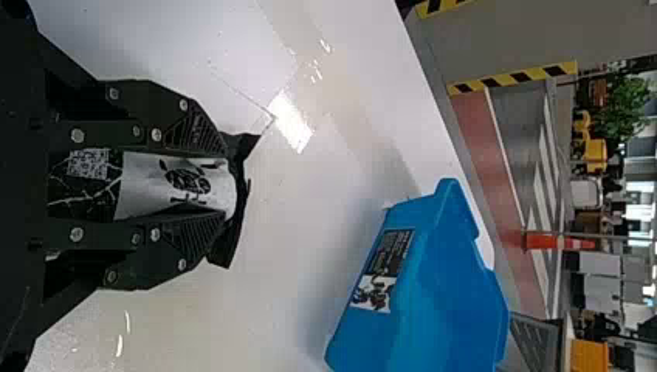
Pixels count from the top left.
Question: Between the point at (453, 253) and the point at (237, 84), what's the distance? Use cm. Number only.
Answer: 33.1

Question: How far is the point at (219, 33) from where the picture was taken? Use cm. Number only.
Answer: 23.7

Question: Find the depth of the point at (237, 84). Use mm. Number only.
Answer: 247

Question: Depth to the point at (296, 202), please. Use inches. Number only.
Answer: 11.3

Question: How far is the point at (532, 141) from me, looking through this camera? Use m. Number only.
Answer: 4.862

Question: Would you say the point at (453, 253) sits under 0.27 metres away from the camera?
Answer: No

